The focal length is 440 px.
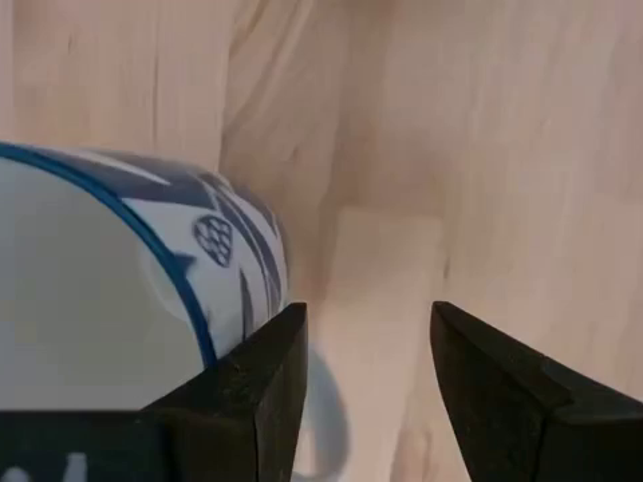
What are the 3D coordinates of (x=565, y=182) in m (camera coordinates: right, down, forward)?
(0.091, -0.022, 0.158)

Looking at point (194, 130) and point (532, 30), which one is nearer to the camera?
point (532, 30)

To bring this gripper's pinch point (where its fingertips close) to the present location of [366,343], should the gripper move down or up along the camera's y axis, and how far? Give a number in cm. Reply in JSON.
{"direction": "down", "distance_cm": 2.4}

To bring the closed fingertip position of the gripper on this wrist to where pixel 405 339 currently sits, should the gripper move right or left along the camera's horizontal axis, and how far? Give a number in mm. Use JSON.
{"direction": "right", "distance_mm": 21}

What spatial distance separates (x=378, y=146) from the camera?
165 millimetres

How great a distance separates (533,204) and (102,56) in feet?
0.586

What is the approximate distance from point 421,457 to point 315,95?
0.159m

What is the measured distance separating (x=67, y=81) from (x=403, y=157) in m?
0.140

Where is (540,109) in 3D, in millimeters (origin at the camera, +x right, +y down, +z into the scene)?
(80, -48, 155)

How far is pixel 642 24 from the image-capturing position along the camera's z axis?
0.145 metres

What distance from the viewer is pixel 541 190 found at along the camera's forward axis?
0.160 metres

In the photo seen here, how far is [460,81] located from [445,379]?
0.112 meters

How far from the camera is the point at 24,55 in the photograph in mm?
179

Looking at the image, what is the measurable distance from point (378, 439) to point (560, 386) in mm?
143

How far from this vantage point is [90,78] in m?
0.177

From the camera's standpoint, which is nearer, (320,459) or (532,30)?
(532,30)

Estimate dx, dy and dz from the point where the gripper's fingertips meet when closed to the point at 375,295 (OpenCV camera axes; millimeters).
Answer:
(9, 3, 68)

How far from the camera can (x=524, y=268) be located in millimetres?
166

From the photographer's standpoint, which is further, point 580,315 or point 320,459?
point 320,459

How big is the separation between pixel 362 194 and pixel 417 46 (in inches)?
2.27

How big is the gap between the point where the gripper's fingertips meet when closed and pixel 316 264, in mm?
71

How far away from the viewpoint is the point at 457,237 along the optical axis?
0.549ft

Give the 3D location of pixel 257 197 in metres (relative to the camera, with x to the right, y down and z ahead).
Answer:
(-0.025, -0.017, 0.174)

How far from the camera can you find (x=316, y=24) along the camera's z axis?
0.161 meters

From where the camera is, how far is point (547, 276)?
165 mm
